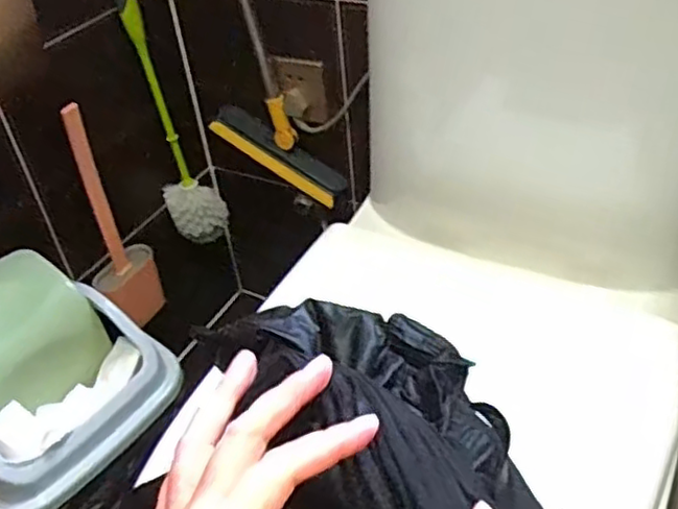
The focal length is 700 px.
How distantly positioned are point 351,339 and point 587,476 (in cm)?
22.2

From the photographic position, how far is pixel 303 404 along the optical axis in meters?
0.316

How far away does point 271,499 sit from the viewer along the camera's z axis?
276 millimetres

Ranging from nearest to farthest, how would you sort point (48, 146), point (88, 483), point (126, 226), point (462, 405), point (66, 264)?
point (462, 405) → point (88, 483) → point (48, 146) → point (66, 264) → point (126, 226)

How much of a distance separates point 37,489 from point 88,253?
1.066 feet

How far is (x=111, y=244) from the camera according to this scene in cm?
88.6

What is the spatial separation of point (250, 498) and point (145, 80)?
0.716 m

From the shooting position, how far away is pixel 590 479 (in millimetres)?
505

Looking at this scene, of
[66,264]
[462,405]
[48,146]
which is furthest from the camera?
[66,264]

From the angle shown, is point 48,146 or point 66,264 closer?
point 48,146

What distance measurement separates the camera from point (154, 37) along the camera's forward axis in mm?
886

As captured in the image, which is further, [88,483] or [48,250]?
[48,250]

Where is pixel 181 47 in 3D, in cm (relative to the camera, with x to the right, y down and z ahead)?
(-21.4, -28.2, 93.9)

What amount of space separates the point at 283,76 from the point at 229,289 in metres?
0.444

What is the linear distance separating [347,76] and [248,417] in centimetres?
62.8

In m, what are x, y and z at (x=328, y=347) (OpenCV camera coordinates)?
(-0.006, 0.055, 0.418)

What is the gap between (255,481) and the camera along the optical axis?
278mm

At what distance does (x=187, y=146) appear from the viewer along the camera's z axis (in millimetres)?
998

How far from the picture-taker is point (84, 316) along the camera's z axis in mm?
743

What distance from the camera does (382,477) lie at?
30.6 centimetres

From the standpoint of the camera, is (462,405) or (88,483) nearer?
(462,405)

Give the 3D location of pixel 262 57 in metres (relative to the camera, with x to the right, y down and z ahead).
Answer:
(-0.096, -0.248, 0.873)

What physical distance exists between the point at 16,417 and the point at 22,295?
121mm
